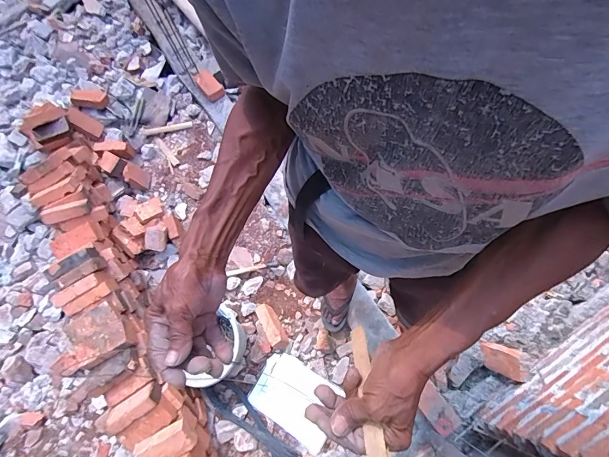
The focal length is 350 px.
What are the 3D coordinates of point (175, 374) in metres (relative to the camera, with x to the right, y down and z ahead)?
(-0.137, 0.155, 0.377)

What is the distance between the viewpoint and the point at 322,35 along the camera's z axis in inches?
7.89

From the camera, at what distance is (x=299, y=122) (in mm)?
287

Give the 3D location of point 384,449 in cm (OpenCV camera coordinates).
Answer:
(7.5, 20.7, 33.3)

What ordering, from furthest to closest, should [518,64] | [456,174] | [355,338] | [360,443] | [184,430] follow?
[184,430] > [355,338] > [360,443] > [456,174] > [518,64]

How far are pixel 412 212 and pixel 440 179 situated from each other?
0.199 feet

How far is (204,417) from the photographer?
3.944ft

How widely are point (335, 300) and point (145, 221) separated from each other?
83.8 cm

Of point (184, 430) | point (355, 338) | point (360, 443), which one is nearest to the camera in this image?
point (360, 443)

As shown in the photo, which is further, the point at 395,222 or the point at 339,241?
the point at 339,241

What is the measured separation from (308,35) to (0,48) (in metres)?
2.41

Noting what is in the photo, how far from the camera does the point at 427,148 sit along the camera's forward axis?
245mm

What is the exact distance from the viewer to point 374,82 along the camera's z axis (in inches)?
8.25

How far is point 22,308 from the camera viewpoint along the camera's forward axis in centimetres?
143.5

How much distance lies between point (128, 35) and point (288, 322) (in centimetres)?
169.3

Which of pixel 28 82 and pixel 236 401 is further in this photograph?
pixel 28 82

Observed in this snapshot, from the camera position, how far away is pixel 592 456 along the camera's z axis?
0.61 m

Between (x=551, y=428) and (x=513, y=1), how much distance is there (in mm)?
929

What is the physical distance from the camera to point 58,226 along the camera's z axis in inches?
50.17

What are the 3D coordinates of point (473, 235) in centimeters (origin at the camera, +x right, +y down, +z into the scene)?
(15.3, 0.7, 32.1)

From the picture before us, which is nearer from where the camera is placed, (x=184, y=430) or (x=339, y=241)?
(x=339, y=241)

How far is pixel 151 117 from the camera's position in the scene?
171.0 centimetres

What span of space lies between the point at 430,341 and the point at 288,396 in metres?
1.05
